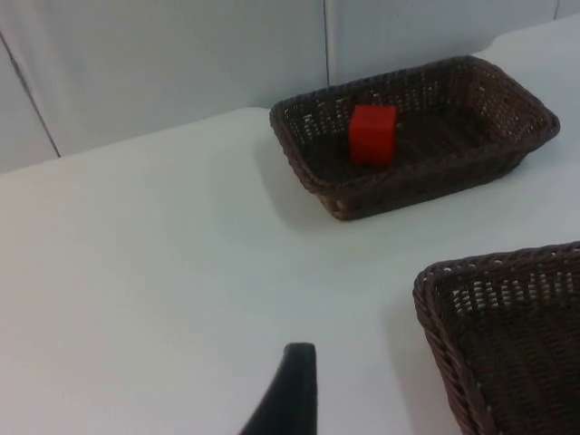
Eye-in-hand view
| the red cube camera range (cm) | 63 |
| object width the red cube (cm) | 5 |
